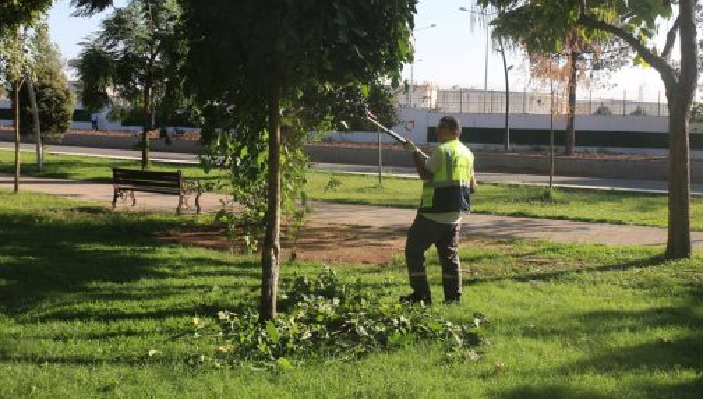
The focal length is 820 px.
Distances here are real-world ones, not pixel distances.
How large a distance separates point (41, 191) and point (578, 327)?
12.7 metres

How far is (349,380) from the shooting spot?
15.3ft

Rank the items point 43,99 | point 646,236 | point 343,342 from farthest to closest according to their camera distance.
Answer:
point 43,99, point 646,236, point 343,342

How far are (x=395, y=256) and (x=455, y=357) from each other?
4.41 metres

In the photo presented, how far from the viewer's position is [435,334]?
5587mm

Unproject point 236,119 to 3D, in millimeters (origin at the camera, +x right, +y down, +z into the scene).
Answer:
(-807, -563, 5708)

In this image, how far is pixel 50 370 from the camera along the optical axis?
4760mm

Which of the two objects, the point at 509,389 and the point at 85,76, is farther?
the point at 85,76

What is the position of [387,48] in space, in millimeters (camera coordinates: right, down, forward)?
(237, -1011, 5432)

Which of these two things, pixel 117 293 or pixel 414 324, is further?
pixel 117 293

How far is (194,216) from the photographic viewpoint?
41.1 ft

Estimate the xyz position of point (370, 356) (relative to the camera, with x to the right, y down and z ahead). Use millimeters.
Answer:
(119, 996, 5190)

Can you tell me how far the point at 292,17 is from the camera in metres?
4.95

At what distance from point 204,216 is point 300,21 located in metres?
8.03

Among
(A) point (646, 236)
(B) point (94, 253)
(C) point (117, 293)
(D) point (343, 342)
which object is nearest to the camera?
(D) point (343, 342)

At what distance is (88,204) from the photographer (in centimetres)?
1418

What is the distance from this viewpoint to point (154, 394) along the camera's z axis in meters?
4.37

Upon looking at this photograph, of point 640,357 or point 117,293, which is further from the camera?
point 117,293

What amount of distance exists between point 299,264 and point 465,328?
131 inches

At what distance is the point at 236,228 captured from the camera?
907cm

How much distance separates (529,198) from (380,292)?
34.0ft

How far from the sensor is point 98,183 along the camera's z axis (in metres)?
18.9

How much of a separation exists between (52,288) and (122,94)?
12176mm
